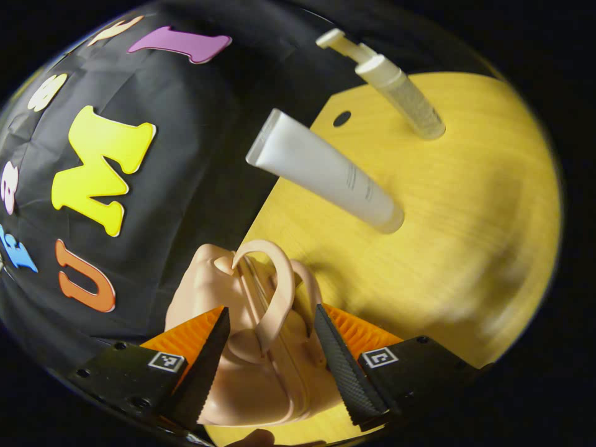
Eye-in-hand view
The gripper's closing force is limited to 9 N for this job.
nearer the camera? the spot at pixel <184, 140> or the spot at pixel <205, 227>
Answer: the spot at pixel <184, 140>
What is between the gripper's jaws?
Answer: A pinkish-beige bag-shaped object with handles
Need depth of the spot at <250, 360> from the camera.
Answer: ~99 mm
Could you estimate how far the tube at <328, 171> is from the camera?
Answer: ~120 mm
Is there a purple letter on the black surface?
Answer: Yes
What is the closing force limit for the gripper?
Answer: The closing force limit is 9 N.
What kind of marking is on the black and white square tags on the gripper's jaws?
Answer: Blocky black and white patterns
